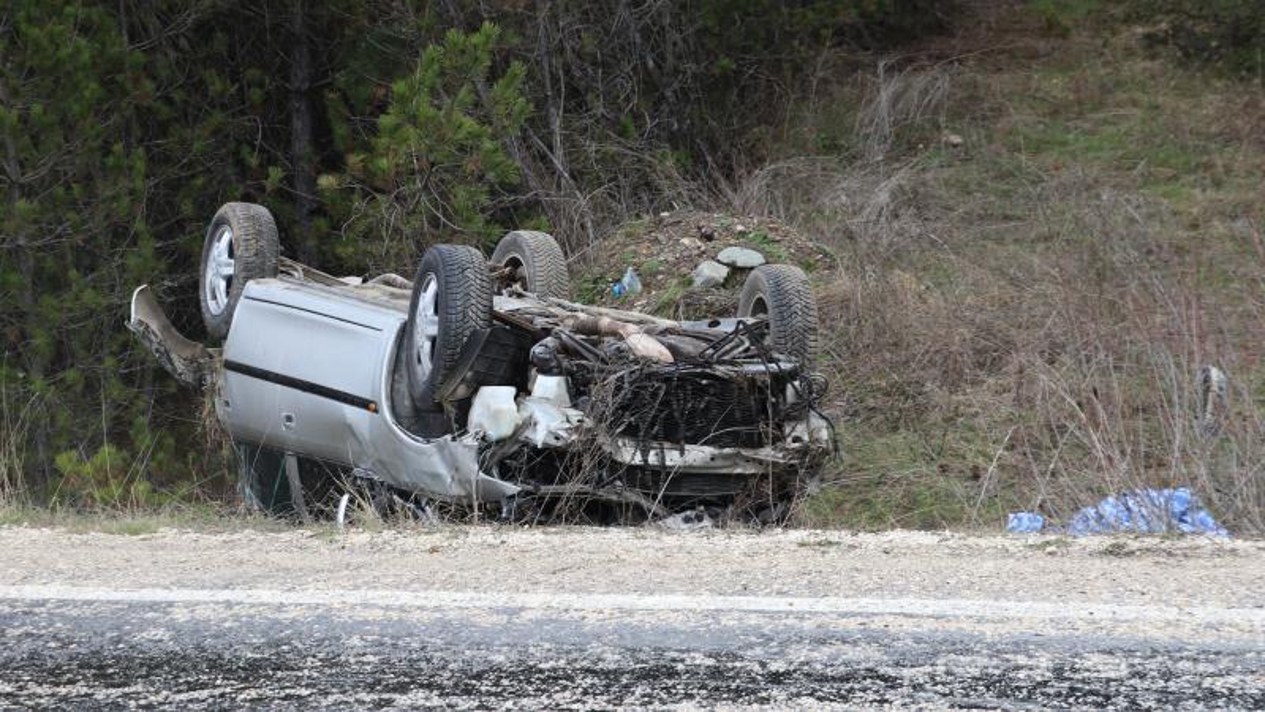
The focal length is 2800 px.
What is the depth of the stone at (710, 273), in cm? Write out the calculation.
Edges: (691, 273), (729, 273)
Actual size ≈ 29.2 cm
Size in the image = 729 - 691 = 38 px
Depth = focal length · actual size / size in the image = 2800 · 29.2 / 38 = 2151.6 cm
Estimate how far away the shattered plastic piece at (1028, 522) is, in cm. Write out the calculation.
Edges: (1006, 523), (1046, 523)
Actual size ≈ 18.1 cm
Size in the image = 1046 - 1006 = 40 px
Depth = focal length · actual size / size in the image = 2800 · 18.1 / 40 = 1267.0 cm
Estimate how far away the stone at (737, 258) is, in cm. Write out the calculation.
Edges: (716, 254), (766, 261)
Actual size ≈ 39.7 cm
Size in the image = √((766 - 716)² + (261 - 254)²) = 50 px
Depth = focal length · actual size / size in the image = 2800 · 39.7 / 50 = 2223.2 cm
